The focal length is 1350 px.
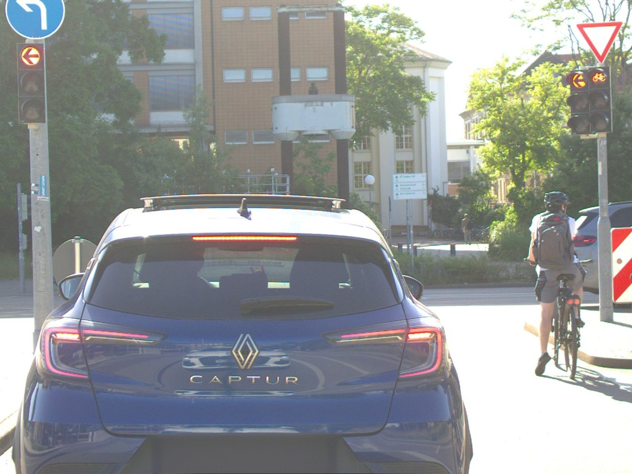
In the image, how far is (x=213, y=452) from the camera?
4.82m

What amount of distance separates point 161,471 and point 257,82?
75.3m

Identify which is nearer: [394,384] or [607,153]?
[394,384]

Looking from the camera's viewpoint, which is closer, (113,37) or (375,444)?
(375,444)

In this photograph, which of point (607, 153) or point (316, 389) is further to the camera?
point (607, 153)

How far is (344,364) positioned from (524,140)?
73137mm

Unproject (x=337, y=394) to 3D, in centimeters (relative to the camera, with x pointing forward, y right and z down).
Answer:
(492, 8, 57)

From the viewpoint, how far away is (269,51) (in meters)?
79.4

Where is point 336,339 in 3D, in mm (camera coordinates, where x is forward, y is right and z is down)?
(4934, 74, 369)

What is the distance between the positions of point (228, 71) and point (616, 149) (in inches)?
1716

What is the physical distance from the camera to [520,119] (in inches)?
2997

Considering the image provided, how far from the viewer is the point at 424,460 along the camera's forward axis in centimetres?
491

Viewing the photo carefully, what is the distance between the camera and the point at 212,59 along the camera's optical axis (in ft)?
260

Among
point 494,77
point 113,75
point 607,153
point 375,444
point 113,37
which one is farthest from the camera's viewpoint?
point 494,77

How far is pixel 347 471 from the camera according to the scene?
4.91 m

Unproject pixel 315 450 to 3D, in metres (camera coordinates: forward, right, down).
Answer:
(4.85, 0.00, 0.76)

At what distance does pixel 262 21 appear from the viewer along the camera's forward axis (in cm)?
7937

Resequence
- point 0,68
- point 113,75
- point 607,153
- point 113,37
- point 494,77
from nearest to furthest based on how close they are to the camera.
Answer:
point 607,153
point 0,68
point 113,75
point 113,37
point 494,77

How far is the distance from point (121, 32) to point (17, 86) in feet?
25.3

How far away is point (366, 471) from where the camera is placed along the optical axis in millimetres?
4878

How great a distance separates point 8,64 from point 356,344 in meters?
48.5

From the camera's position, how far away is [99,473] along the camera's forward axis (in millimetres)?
4844

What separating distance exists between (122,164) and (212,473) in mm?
50750
